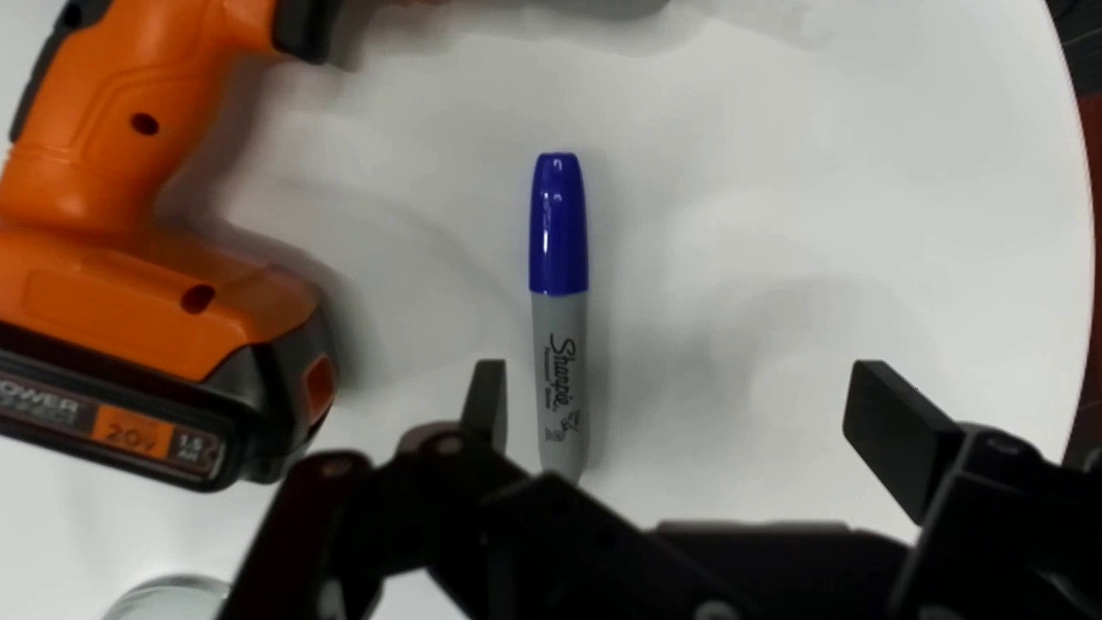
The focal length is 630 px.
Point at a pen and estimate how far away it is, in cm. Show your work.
Position in the image: (560, 302)
Edge pixels: (532, 317), (586, 317)
Size in pixels = 586 - 532 = 54 px
Physical size ~ 2.0 cm
Depth = focal length * physical size / size in pixels = 630 * 2.0 / 54 = 23.3 cm
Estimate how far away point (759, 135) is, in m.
0.226
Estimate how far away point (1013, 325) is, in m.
0.249
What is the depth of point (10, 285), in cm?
17.1
